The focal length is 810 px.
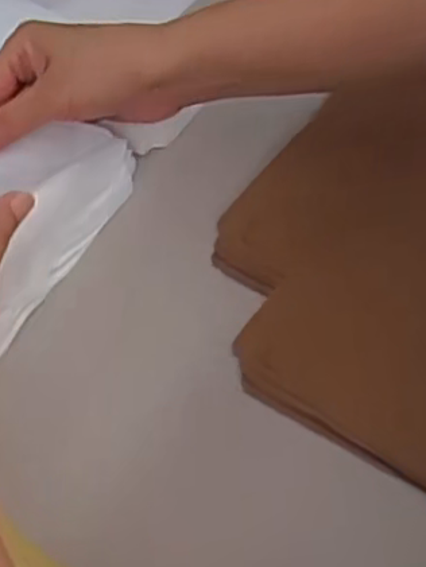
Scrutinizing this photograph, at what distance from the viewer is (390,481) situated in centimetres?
39.0

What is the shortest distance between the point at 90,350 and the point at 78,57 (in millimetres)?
154

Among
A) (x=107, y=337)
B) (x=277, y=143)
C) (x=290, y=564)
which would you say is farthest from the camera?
(x=277, y=143)

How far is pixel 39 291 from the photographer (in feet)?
1.43

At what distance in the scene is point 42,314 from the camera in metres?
0.43

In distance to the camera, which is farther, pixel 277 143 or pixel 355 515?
pixel 277 143

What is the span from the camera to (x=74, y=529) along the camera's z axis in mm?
375

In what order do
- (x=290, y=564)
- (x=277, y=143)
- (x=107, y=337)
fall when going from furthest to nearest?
(x=277, y=143), (x=107, y=337), (x=290, y=564)

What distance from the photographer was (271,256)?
1.479 ft

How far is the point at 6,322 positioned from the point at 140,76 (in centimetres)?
14.6

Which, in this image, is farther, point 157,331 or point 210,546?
point 157,331

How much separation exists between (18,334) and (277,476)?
0.15 m

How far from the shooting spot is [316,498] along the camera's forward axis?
0.39m

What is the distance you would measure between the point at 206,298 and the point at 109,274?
0.06 m

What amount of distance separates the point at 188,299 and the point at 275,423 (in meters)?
0.09

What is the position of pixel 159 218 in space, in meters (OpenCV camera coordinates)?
(-0.031, -0.038, 0.473)

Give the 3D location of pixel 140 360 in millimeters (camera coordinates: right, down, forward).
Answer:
(-38, 40, 427)

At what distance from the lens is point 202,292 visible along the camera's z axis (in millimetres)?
448

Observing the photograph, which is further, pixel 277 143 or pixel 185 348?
pixel 277 143

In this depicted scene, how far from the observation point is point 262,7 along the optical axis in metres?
0.40

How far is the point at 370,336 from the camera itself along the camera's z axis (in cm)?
42.8

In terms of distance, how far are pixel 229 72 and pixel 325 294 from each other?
13.0 cm

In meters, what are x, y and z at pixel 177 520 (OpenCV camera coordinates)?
(-0.017, 0.111, 0.384)
